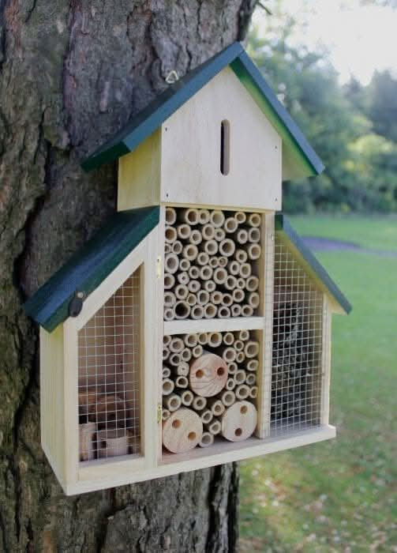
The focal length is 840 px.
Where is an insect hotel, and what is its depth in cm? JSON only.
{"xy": [190, 295], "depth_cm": 82.5}
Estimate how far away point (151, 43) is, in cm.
90.6
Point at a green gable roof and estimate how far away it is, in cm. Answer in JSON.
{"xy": [193, 84], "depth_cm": 78.4}
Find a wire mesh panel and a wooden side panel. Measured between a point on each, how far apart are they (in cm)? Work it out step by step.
Wire mesh panel: at (296, 346), depth ≈ 91.0 cm
Wooden side panel: at (53, 399), depth ≈ 79.8 cm
Offset across the image ≈ 24.8 cm
Depth offset = 91.0 − 79.8 = 11.2 cm
Straight-line distance = √(offset across the image² + depth offset²) = √(24.8² + 11.2²) = 27.2 cm
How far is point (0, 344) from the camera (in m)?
0.89
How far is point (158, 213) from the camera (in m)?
0.78
